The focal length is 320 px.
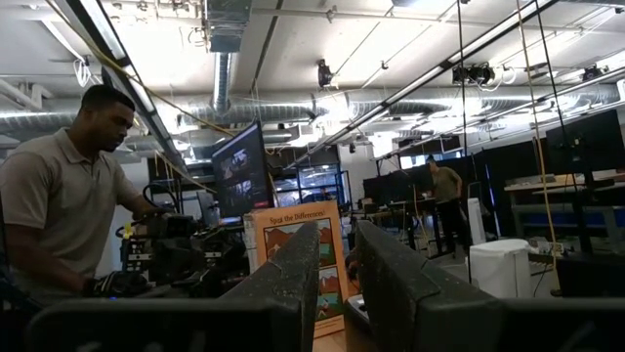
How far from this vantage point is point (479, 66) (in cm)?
461.1

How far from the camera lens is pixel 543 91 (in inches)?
201.42

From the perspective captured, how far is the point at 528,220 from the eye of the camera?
461.6cm

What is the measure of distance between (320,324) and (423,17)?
360.2cm

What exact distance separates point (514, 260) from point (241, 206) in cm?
229.7

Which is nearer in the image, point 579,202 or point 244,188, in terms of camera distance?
point 244,188

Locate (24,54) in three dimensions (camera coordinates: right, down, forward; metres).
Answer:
(-2.895, -1.260, 3.166)

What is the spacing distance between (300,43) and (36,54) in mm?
2746

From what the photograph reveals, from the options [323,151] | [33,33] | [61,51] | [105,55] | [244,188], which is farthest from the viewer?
[323,151]

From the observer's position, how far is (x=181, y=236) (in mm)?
654

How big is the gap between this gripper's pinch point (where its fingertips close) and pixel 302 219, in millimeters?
659

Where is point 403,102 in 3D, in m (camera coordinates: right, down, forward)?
(1.510, -1.217, 5.029)

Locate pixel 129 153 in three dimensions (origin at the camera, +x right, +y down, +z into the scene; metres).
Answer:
(-2.991, -0.417, 5.183)

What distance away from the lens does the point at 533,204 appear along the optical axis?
447.4 cm

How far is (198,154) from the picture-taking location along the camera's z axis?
5.282 metres

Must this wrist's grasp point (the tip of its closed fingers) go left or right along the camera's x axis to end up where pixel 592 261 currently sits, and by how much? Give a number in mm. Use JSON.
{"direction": "right", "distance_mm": 1726}

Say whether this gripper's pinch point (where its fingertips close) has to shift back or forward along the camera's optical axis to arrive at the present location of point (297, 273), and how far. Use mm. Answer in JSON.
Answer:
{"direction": "back", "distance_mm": 40}

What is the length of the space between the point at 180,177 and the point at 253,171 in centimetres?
411.8

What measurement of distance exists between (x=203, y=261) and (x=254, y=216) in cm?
14.8

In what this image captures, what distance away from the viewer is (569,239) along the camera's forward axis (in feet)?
12.524

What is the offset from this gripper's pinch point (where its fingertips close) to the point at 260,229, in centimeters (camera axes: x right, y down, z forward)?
(-12.4, 9.9, 61.3)

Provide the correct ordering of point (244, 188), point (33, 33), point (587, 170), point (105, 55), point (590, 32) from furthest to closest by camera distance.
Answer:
point (590, 32) > point (33, 33) > point (587, 170) > point (105, 55) > point (244, 188)

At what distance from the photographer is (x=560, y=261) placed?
2045 millimetres

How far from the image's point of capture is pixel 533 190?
433.8 cm

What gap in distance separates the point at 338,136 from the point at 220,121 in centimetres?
203.8
